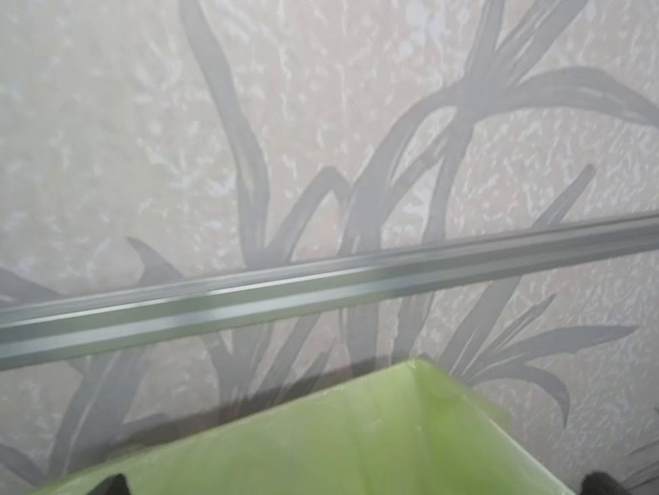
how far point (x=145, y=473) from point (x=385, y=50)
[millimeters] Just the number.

315

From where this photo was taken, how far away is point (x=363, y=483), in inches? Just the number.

14.8

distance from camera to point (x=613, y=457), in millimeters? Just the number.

612

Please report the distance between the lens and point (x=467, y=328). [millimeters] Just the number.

459

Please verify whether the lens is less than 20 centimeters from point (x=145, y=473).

No.

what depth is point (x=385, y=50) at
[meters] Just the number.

0.341

